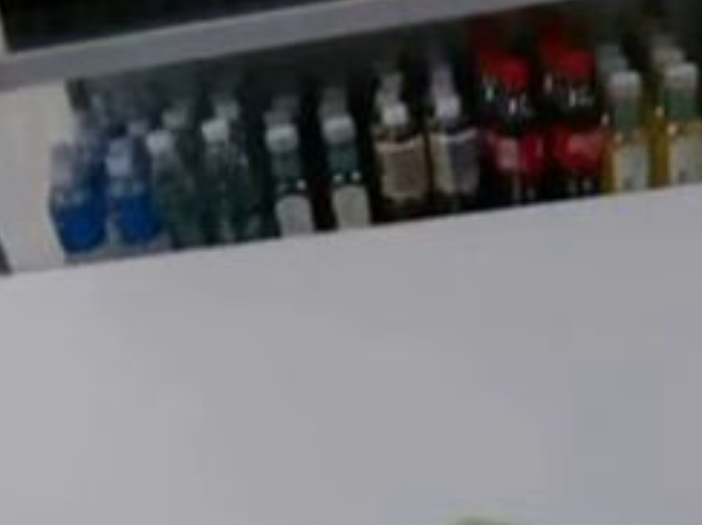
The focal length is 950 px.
<question>Say the depth of the surface at (452,197).
1: 1.841m 2: 1.238m</question>
<answer>2</answer>
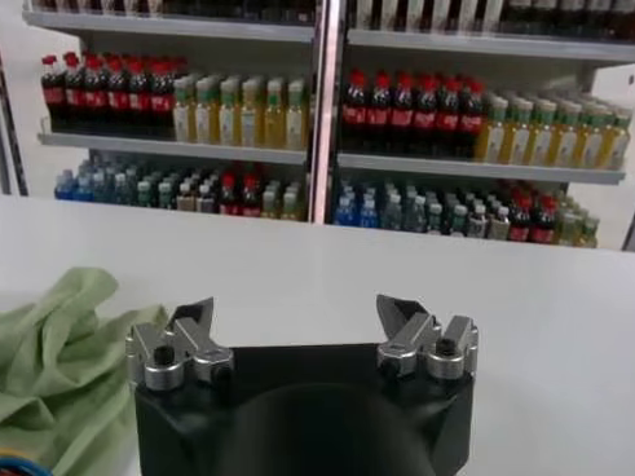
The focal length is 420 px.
<question>Say the depth of the surface at (16,65).
1: 0.924m 2: 0.454m 3: 1.881m 4: 3.831m</question>
<answer>3</answer>
